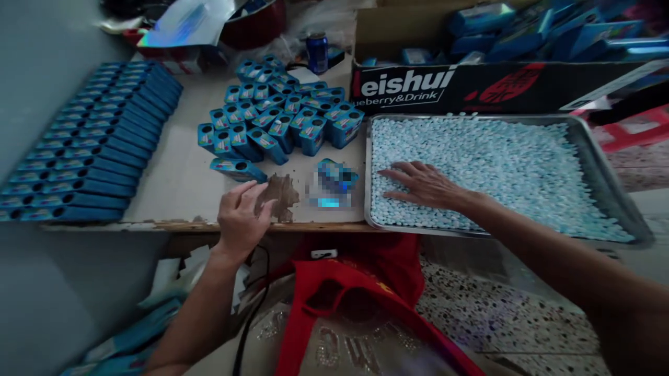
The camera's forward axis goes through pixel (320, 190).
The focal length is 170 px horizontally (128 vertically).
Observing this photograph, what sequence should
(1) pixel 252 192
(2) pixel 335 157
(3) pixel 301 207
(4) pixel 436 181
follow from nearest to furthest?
(1) pixel 252 192
(4) pixel 436 181
(3) pixel 301 207
(2) pixel 335 157

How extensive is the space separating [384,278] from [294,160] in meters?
0.42

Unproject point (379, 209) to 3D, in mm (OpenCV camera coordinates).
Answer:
(125, 54, 354)

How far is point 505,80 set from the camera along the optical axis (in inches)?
12.66

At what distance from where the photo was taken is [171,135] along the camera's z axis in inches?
18.95

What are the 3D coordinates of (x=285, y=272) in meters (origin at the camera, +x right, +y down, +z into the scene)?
(-0.067, 0.206, 0.317)

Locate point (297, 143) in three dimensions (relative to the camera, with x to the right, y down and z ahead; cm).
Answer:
(-6.2, -16.6, 44.7)

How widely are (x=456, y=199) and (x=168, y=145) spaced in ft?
2.34

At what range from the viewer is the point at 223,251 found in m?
0.26

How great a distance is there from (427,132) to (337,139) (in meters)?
0.24

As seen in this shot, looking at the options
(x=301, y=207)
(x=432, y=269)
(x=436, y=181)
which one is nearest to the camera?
(x=436, y=181)

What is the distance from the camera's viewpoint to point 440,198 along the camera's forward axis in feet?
1.00

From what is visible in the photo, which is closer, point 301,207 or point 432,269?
point 301,207

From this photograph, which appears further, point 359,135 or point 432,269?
point 432,269

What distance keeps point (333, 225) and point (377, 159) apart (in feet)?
0.76

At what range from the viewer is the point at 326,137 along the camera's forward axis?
44.2cm

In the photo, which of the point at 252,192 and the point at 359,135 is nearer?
the point at 252,192

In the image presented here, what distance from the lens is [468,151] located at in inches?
16.01

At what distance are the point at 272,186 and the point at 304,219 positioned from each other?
5.37 inches

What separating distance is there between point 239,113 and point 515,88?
0.59 m

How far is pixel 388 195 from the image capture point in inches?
13.99

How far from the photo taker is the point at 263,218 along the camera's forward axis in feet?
0.96

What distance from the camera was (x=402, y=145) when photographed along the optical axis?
42.2 cm
